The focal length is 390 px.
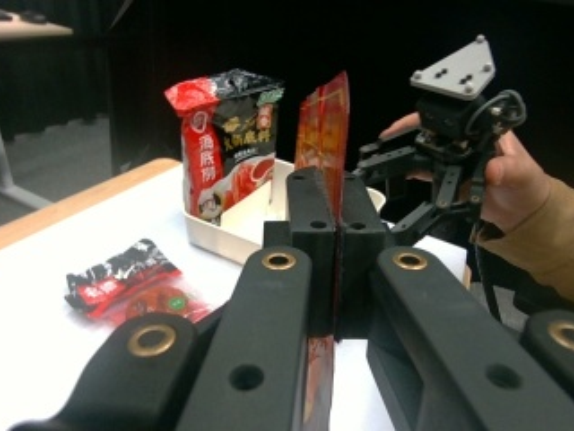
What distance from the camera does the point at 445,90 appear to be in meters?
0.294

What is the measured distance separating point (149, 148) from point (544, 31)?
1.391 metres

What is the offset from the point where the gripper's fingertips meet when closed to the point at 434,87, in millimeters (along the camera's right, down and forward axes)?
(108, -95, 193)

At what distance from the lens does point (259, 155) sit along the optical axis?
0.525 metres

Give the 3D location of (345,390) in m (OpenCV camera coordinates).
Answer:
(0.054, 0.161, 0.356)

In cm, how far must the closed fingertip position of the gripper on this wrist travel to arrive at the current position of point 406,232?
18.0

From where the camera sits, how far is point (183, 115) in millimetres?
411

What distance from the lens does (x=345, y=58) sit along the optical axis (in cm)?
112.8

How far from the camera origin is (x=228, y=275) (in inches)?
18.60

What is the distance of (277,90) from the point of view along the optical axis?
1.582 ft

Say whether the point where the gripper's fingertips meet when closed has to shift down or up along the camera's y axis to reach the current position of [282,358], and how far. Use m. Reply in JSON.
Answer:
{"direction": "down", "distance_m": 0.025}

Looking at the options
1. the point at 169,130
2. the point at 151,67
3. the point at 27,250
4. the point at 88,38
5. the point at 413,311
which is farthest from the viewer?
the point at 169,130

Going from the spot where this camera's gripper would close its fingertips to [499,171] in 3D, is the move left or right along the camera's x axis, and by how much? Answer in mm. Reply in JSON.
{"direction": "right", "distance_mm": 159}

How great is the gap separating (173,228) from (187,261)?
0.249 feet

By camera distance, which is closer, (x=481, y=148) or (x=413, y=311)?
(x=413, y=311)

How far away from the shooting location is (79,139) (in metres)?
2.292

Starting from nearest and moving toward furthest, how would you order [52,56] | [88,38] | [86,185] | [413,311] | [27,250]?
[413,311] → [27,250] → [88,38] → [86,185] → [52,56]

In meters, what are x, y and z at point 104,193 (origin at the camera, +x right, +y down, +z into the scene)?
(-0.287, -0.035, 0.620)

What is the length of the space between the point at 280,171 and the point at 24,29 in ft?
3.682

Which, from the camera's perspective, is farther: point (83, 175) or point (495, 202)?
point (83, 175)

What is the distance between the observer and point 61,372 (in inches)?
13.35

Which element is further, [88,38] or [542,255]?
[88,38]

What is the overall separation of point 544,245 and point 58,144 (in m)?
2.420

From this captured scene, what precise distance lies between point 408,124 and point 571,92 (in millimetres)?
785

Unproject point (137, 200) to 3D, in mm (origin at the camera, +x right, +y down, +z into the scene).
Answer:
(-226, -23, 594)

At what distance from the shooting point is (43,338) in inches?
14.42

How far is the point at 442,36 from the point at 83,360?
1.033 metres
